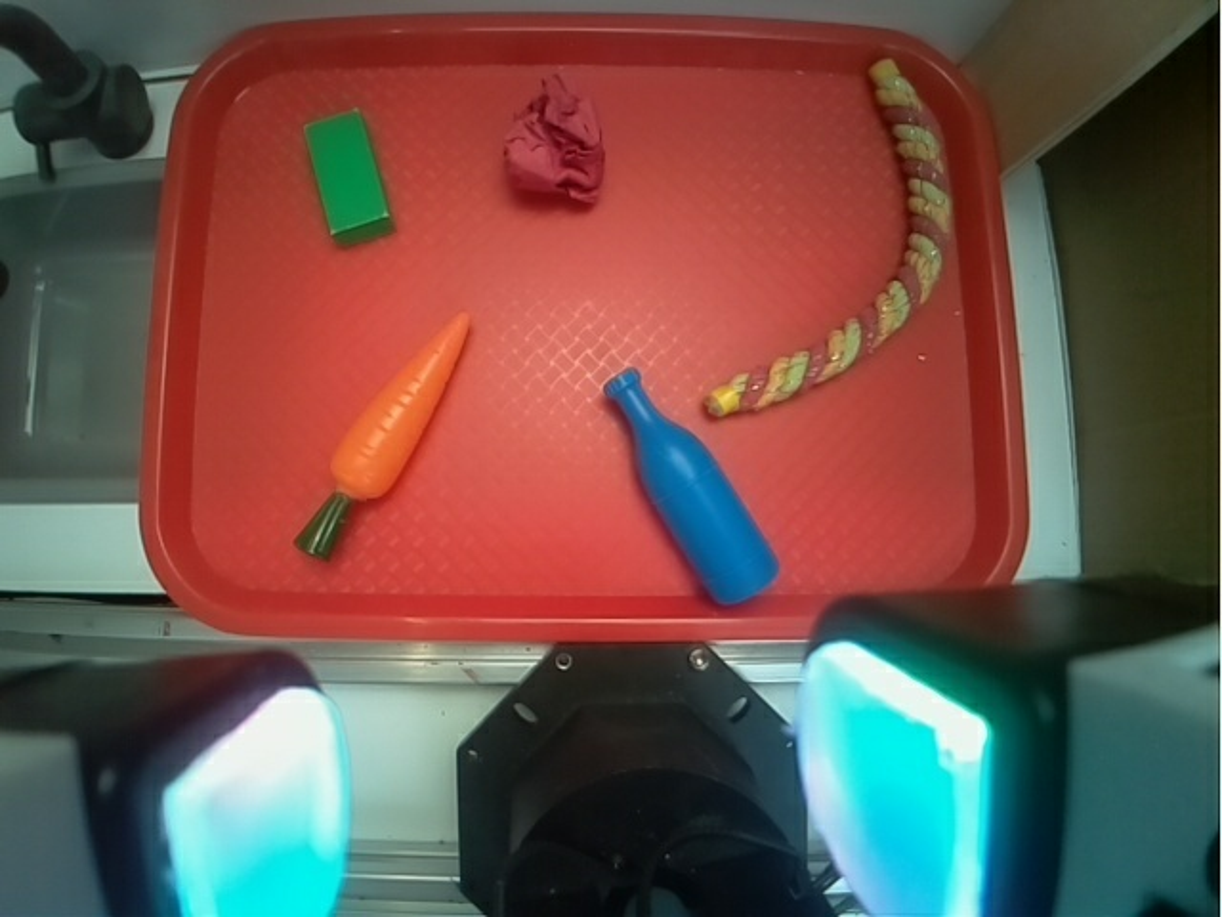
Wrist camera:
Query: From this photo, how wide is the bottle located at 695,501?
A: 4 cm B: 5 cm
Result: A
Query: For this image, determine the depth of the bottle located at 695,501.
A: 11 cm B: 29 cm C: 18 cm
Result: B
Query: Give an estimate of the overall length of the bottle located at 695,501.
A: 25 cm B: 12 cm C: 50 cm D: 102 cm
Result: B
